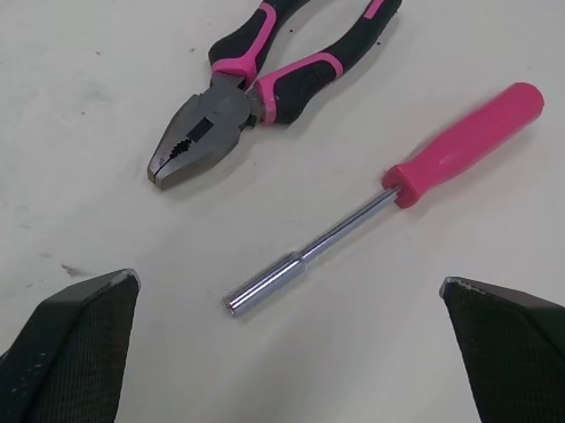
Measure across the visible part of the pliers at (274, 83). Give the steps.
Physical size ≈ 4.6 cm
Opposite edges: (229, 35), (301, 112)
Apparent size = √((301 − 229)² + (112 − 35)²) = 105 px
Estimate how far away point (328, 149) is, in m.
0.201
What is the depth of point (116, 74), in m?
0.195
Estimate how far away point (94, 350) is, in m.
0.075
